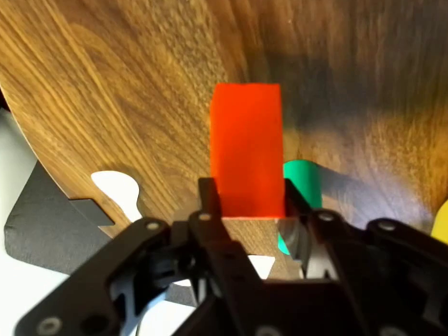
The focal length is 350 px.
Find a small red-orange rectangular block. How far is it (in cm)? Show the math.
Pixel: (248, 144)
Opposite edges: (246, 83), (247, 220)
Apparent span = √((247 − 246)² + (220 − 83)²) = 137 px
True span ≈ 6.1 cm
Distance from the camera = focal length × true span / apparent span = 350 × 6.1 / 137 = 15.6 cm
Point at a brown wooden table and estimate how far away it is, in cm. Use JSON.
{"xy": [139, 86], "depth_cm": 21.9}
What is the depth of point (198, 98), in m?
0.219
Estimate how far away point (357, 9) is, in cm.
16.4
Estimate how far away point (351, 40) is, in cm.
17.5
